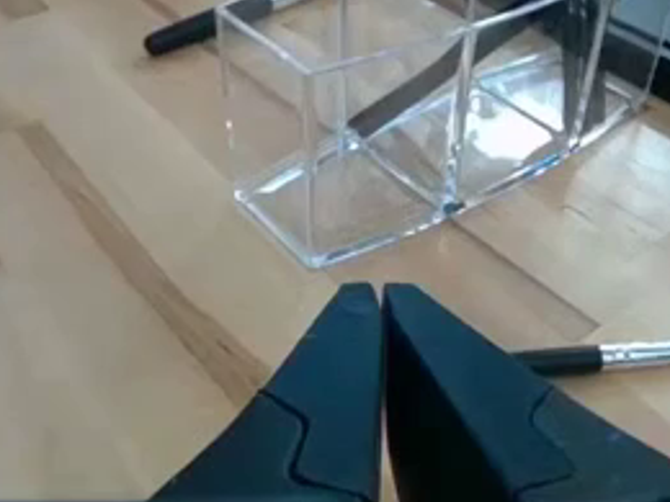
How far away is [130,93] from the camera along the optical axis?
0.371 m

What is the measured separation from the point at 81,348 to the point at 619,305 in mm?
175

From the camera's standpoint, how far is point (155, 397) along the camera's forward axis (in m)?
0.253

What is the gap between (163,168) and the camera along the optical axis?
332 mm

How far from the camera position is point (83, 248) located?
0.299 m

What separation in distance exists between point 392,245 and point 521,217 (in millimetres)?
51

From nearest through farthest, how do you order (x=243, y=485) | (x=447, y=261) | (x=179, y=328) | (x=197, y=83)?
(x=243, y=485)
(x=179, y=328)
(x=447, y=261)
(x=197, y=83)

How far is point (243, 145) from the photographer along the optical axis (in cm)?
34.4

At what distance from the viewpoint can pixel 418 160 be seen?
0.336 m

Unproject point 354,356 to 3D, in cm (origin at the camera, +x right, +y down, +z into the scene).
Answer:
(0.2, 1.0, 8.3)

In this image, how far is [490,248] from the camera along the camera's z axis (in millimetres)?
300

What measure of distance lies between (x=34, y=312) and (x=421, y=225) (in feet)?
0.450

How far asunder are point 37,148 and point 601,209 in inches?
8.87

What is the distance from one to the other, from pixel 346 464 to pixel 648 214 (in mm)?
276

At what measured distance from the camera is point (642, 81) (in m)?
0.359

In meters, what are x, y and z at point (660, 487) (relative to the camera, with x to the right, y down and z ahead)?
(0.023, 0.017, 0.061)

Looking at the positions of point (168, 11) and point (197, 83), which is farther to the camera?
point (168, 11)

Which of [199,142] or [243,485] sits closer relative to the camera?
[243,485]

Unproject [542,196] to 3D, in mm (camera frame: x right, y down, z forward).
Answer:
(78, -21, 321)

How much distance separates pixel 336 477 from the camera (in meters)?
0.062

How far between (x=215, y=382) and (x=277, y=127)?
5.27 inches

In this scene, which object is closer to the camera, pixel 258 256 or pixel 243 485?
pixel 243 485

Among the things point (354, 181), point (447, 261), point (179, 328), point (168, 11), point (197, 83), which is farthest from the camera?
point (168, 11)
